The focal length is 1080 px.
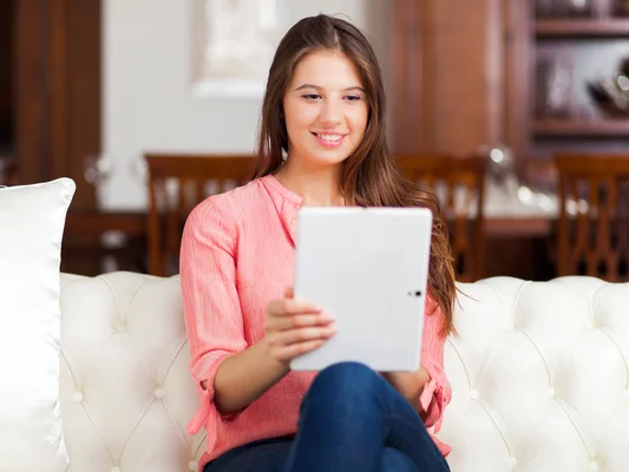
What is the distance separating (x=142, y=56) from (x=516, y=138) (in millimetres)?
1712

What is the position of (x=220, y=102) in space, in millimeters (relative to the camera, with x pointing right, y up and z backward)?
(-430, 610, -4933)

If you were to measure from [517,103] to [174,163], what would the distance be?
2243mm

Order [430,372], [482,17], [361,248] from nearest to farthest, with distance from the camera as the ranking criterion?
[361,248], [430,372], [482,17]

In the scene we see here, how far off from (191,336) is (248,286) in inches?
4.5

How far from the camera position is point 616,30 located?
487cm

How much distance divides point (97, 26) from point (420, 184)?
12.6ft

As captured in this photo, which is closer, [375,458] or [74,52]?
[375,458]

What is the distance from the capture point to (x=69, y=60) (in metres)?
5.38

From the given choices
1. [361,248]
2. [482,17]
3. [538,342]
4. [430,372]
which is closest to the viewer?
[361,248]

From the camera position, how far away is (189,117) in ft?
16.2

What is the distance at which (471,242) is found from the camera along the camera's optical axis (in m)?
3.13

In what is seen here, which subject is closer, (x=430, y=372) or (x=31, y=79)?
(x=430, y=372)

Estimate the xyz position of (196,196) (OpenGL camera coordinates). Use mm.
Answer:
(-327, 110, -2998)

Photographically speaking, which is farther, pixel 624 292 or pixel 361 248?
pixel 624 292

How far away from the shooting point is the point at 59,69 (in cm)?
536

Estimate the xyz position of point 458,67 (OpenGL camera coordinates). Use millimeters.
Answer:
(625, 730, -4691)

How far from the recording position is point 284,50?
1693 millimetres

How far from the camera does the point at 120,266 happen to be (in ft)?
11.4

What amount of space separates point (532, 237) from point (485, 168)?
0.53 m

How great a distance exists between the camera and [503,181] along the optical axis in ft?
13.1

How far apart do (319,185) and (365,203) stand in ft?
0.26

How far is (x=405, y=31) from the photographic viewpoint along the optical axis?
4.72 metres
